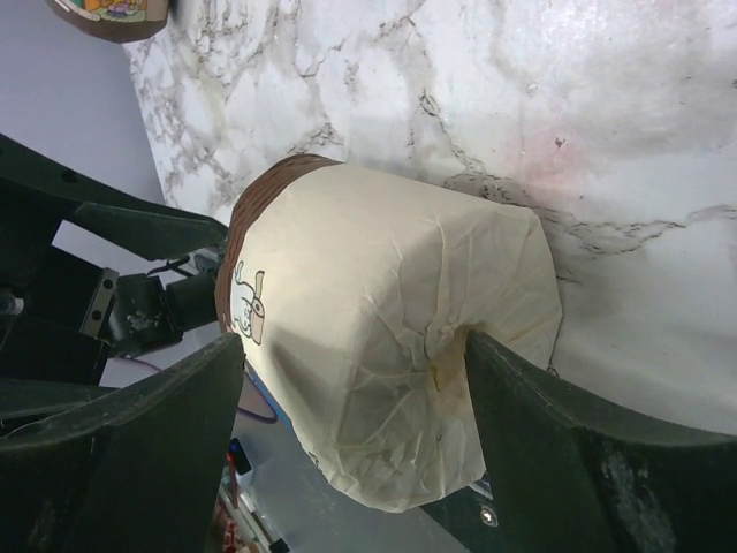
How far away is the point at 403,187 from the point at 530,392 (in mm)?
85

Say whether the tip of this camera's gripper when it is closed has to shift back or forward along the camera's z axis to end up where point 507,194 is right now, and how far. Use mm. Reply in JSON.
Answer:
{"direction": "forward", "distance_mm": 36}

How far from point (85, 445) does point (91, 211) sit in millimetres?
195

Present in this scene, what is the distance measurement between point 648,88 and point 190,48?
422 millimetres

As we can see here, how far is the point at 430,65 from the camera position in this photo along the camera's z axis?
197 mm

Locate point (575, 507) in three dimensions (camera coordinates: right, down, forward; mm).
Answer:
(31, 34, 68)

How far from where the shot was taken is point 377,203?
0.472ft

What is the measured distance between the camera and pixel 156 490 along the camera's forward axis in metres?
0.087

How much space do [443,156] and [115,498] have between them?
0.585ft

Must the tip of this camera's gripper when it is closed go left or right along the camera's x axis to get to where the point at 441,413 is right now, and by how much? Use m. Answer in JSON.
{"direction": "right", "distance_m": 0.029}

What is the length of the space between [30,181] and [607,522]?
0.263m

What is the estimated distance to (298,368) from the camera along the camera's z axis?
0.449ft

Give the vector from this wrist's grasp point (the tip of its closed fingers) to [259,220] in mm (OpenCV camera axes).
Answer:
(-36, -42, 22)

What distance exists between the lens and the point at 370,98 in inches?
9.28

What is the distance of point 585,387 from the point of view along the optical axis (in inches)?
7.18

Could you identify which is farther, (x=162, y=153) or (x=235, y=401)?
(x=162, y=153)

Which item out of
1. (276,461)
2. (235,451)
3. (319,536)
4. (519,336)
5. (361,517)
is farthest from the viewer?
(235,451)

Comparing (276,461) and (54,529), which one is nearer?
(54,529)

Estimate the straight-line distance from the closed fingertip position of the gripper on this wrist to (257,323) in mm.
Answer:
35

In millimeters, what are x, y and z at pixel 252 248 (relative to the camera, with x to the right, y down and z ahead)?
(-44, -11, 167)

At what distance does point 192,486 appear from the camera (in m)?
0.104

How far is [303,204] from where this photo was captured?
0.160 meters

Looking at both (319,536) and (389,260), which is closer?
(389,260)

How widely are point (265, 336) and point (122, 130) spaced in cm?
70.4

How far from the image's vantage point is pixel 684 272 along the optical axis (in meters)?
0.140

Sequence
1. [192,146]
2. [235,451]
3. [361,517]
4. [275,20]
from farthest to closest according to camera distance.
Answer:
[235,451]
[192,146]
[361,517]
[275,20]

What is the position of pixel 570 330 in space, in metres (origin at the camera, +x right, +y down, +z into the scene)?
(0.079, 0.020, 0.180)
